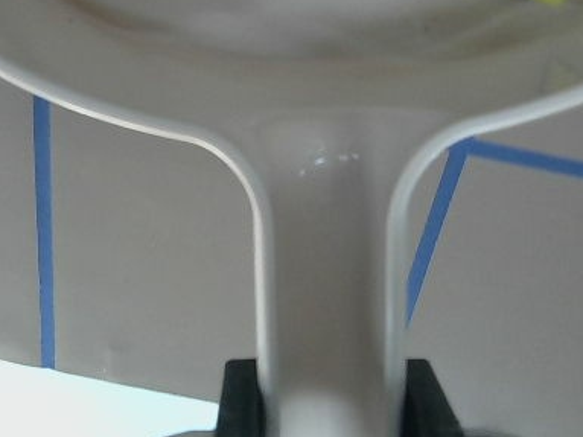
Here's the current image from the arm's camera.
Question: Tell me the distance between the camera and the translucent beige dustpan @ (x=235, y=49). Tell me briefly.
Answer: Somewhere near 0.188m.

Question: How much distance separates the camera from the spot at pixel (x=315, y=57)? Answer in a sentence.
Answer: The spot at pixel (x=315, y=57) sits about 0.187m away.

Question: The spot at pixel (x=210, y=329) to the spot at pixel (x=536, y=34), how far? Tell me briefly.
Answer: Somewhere around 0.341m.

Question: If you measured straight from the translucent beige dustpan @ (x=235, y=49) to the spot at pixel (x=128, y=245) with a ruler, what would you get? Answer in a sentence.
Answer: My estimate is 0.282m.

Question: For this image, determine the depth of the spot at pixel (x=8, y=314). Answer in a sentence.
Answer: That's 0.485m.

